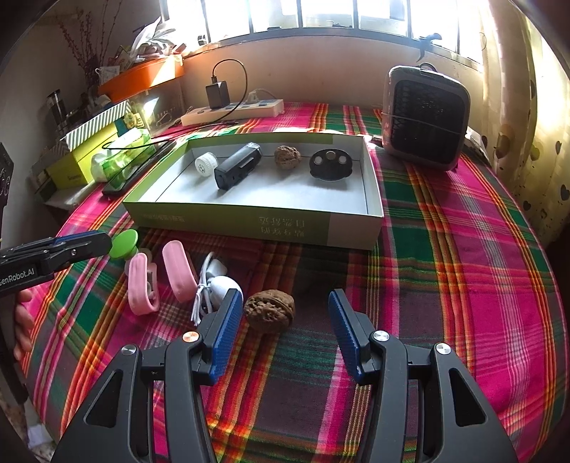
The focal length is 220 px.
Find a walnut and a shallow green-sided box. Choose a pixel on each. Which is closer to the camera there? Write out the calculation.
Walnut: pixel (288, 156), depth ≈ 22.7 cm
Shallow green-sided box: pixel (195, 204), depth ≈ 16.1 cm
Comparison: 16.1 < 22.7
Closer to the camera: shallow green-sided box
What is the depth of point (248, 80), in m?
0.496
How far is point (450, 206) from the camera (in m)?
0.191
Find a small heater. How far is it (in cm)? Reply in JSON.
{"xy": [426, 105], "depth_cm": 18.3}
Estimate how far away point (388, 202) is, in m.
0.201
